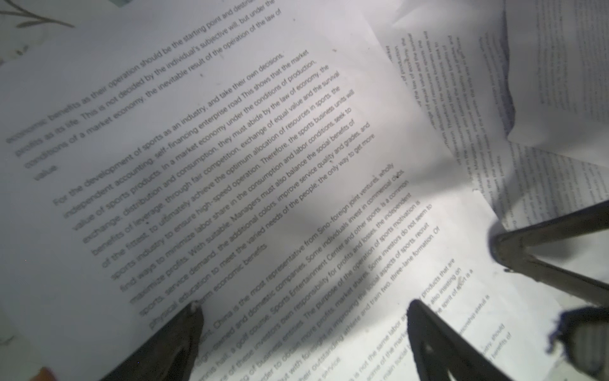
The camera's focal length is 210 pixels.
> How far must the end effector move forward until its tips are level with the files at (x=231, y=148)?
1.8 inches
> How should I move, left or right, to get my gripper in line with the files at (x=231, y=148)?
Left
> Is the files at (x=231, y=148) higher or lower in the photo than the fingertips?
Higher
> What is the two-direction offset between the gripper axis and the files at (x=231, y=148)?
Left 1.4 inches; up 2.2 inches
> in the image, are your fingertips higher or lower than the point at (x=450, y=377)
Higher
